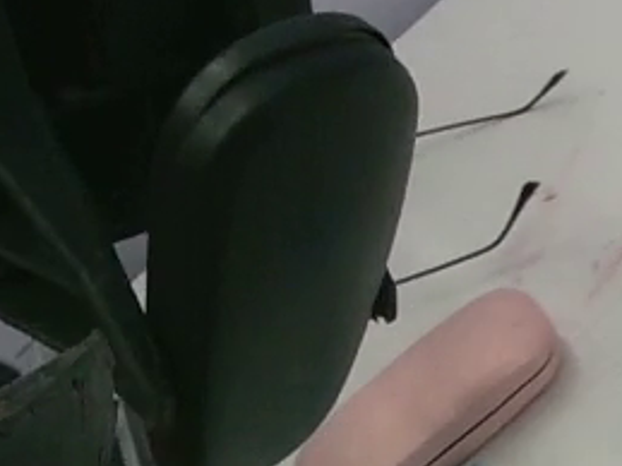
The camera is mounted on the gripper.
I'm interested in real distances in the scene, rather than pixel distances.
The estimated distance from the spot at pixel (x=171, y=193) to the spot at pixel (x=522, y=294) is 12.0 inches.
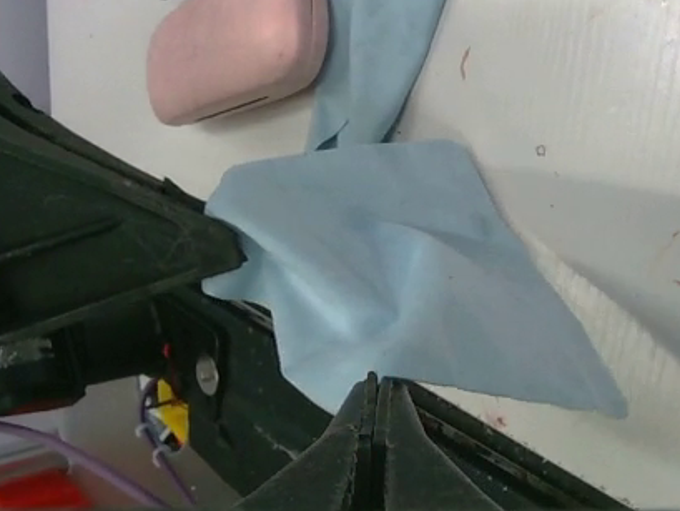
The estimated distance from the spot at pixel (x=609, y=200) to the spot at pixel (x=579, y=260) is 1.0 inches.
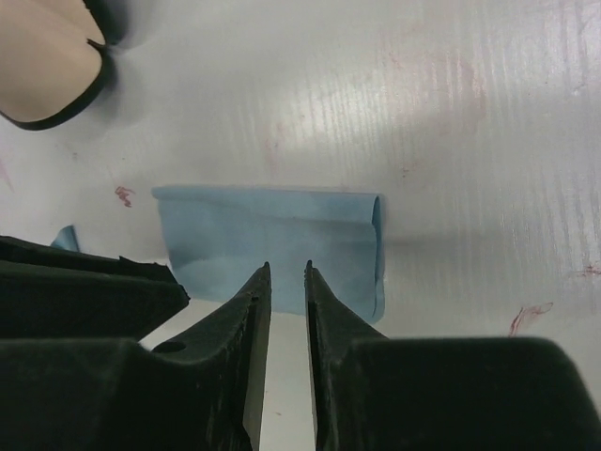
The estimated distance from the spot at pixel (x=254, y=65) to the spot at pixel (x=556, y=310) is 6.5 inches.
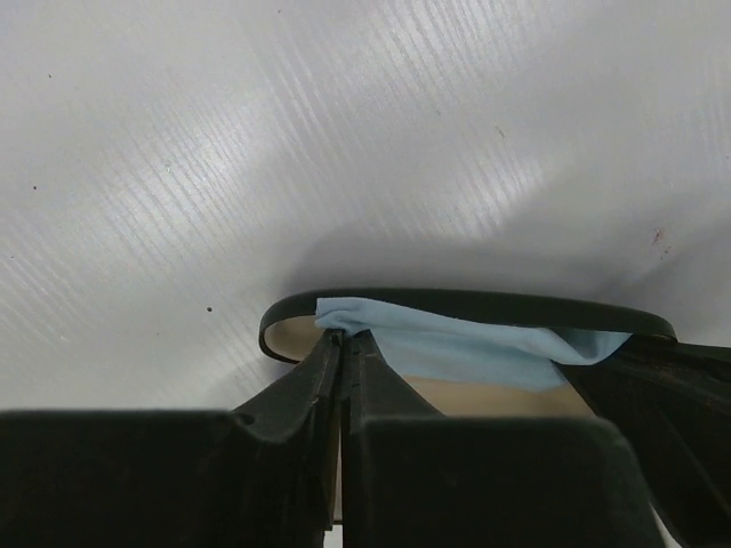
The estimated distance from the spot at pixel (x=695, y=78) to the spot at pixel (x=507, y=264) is 4.0 inches.
